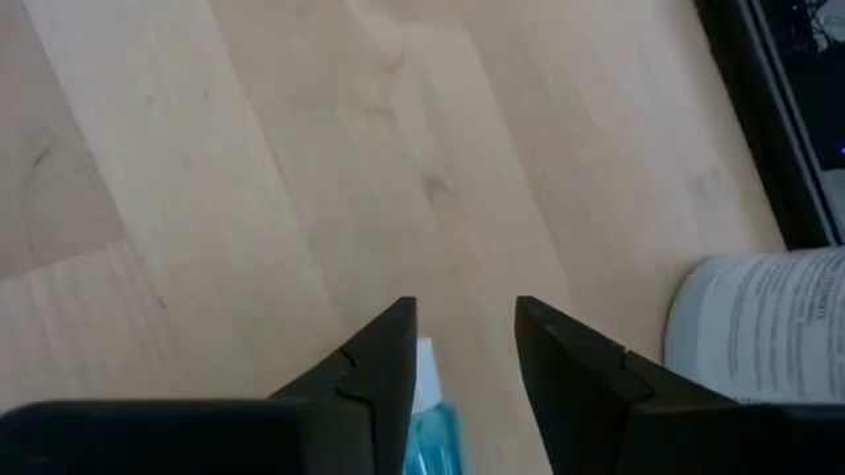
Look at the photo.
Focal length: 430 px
### side-to-side offset of the white cap from fingertips
In cm, please. Tell me briefly.
My estimate is 1.0 centimeters left.

### Estimate how far from the lens the white cap is. In cm, please. Tell me briefly.
13.9 centimeters from the camera.

